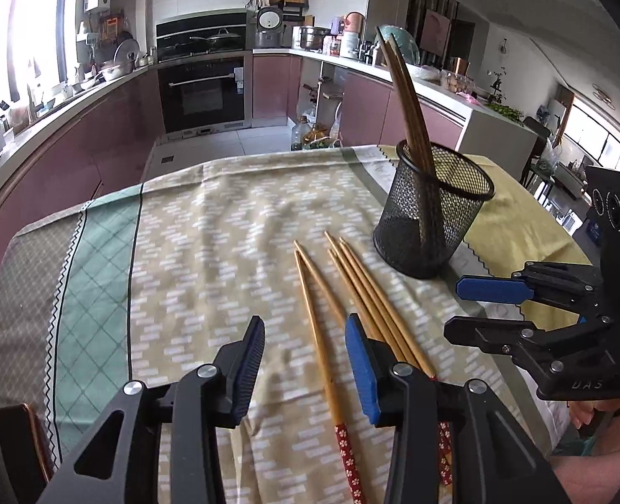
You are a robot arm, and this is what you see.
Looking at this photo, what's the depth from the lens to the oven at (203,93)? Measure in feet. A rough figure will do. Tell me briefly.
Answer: Roughly 6 feet.
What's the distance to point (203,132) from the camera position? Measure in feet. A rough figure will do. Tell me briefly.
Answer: Roughly 7 feet.
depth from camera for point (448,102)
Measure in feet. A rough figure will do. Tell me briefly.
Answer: Around 2 feet.
